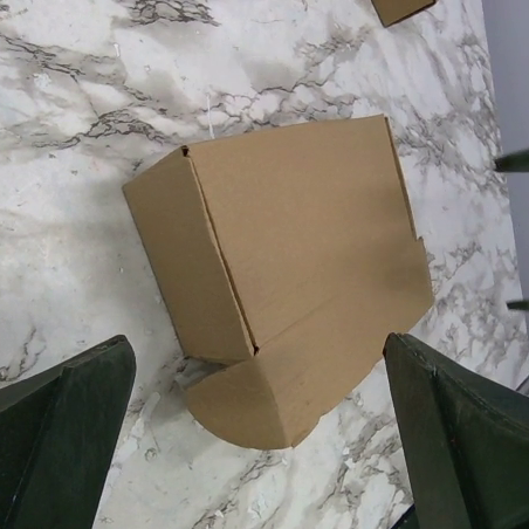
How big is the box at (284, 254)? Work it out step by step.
Real size ≈ 14.1 cm
Opposite edges: (248, 133), (330, 409)
Apparent size = sqrt((330 - 248)^2 + (409 - 133)^2) = 288 px
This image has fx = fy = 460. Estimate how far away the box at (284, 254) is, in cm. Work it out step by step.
Distance = focal length * real size / apparent size = 460 * 14.1 / 288 = 22.5 cm
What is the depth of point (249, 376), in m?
0.20
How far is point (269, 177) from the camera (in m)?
0.22
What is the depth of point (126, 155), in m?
0.22
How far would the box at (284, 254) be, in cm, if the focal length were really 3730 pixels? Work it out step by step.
Distance = focal length * real size / apparent size = 3730 * 14.1 / 288 = 182.6 cm
